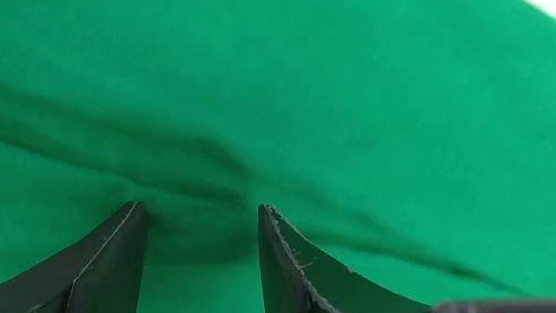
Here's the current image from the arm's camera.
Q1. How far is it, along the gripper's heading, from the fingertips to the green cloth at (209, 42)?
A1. About 0.045m.

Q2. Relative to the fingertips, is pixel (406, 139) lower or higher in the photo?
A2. Higher.

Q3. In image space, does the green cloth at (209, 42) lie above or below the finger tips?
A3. Above.

